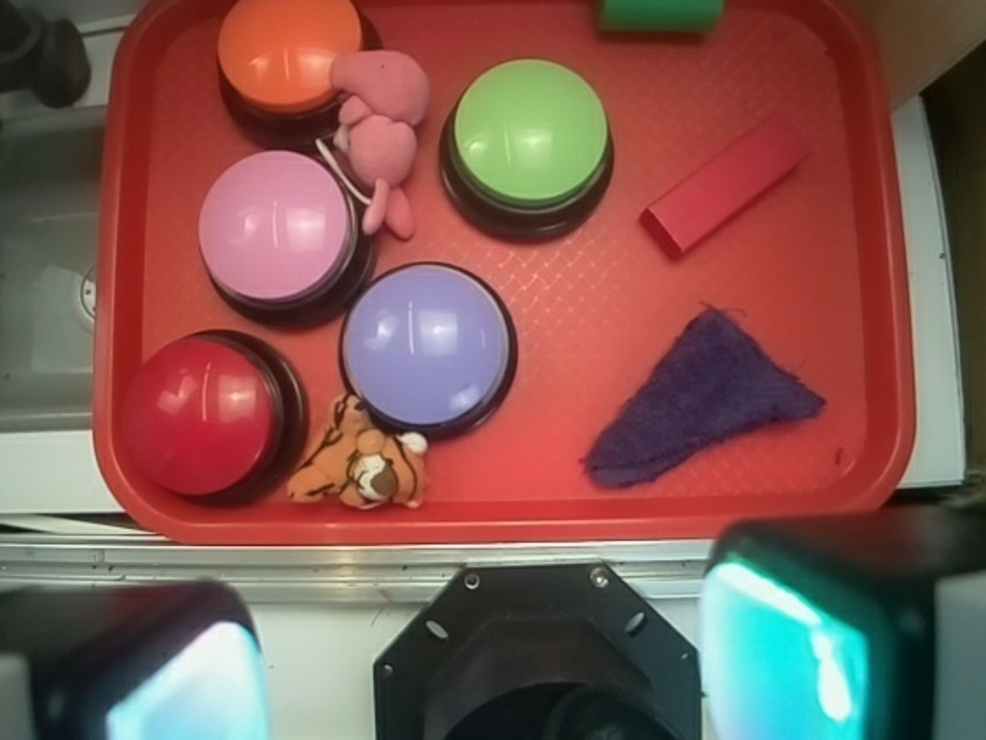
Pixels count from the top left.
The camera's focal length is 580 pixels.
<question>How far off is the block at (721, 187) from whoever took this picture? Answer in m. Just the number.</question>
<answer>0.282</answer>
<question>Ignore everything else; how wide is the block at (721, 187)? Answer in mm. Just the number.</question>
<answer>29</answer>
